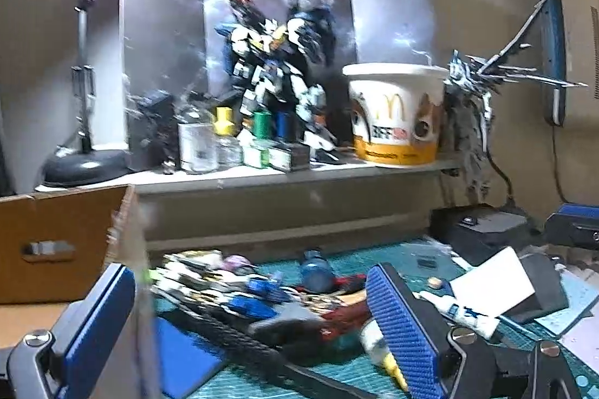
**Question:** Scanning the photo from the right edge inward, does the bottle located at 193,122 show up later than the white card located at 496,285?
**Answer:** yes

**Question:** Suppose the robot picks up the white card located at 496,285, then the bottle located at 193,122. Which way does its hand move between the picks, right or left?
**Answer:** left

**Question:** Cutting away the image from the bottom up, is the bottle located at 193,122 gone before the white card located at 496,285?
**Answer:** no

